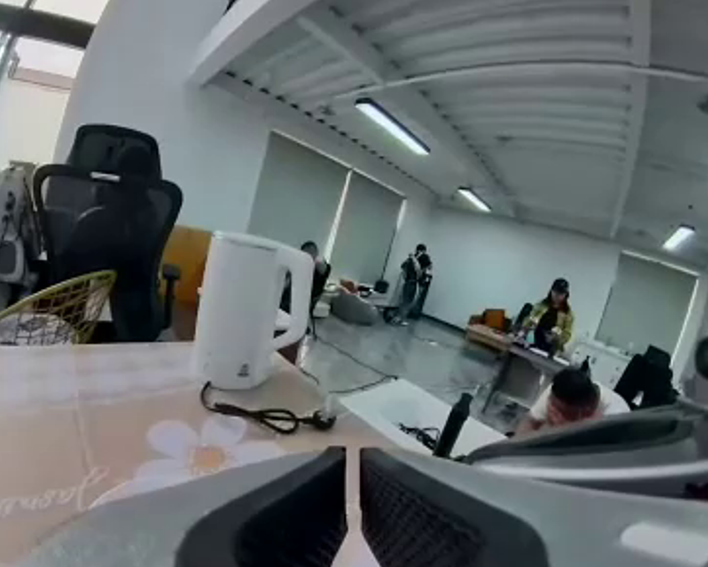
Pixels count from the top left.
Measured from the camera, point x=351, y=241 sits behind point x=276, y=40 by 9.3 ft.
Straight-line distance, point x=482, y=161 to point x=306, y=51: 9.1 ft.
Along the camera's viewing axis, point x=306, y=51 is 8.1 ft out.
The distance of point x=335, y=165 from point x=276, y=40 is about 8.3 ft.
